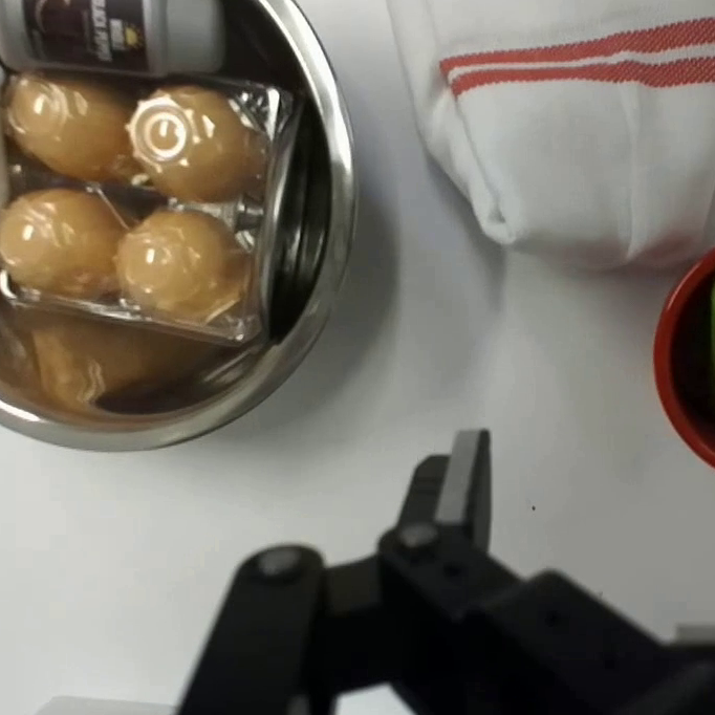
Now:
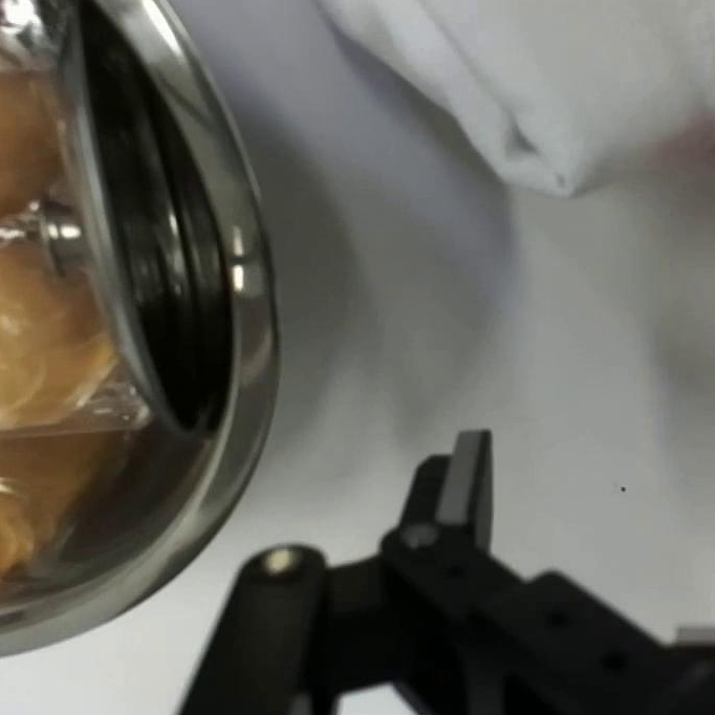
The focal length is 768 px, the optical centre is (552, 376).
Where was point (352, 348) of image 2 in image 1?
[379, 351]
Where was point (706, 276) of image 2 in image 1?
[620, 360]
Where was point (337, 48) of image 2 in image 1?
[426, 166]
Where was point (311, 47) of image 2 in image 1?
[412, 163]
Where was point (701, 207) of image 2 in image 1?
[625, 312]
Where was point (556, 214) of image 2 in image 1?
[531, 294]
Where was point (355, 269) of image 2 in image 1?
[397, 299]
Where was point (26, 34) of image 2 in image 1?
[267, 112]
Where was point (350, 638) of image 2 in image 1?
on the gripper
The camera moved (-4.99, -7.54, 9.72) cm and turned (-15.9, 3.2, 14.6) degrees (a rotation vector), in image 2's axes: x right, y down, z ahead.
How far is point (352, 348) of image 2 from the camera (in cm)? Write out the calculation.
In image 1: (379, 351)
Lens distortion: small
Without the rotation = (379, 351) rotated by (15.9, -3.2, -14.6) degrees = (297, 184)
Disparity in y = 184 − 348 = -164 px
Pixels from centre = 184 − 376 = -192 px
Depth = (focal length × move down − pixels from centre × move ahead) ÷ disparity = (768 × (-7.54) − (-192) × 9.72) ÷ (-164) = (-5790.72 − (-1866.24)) ÷ (-164) = -3924.48 ÷ (-164) = 23.9 cm
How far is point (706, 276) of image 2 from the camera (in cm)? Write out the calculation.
In image 1: (620, 360)
Lens distortion: small
Without the rotation = (620, 360) rotated by (15.9, -3.2, -14.6) degrees = (545, 130)
Disparity in x = 545 − 706 = -161 px
Pixels from centre = 545 − 552 = -7 px
Depth = (focal length × move right − pixels from centre × move ahead) ÷ disparity = (768 × (-4.99) − (-7) × 9.72) ÷ (-161) = (-3832.32 − (-68.04)) ÷ (-161) = -3764.28 ÷ (-161) = 23.4 cm
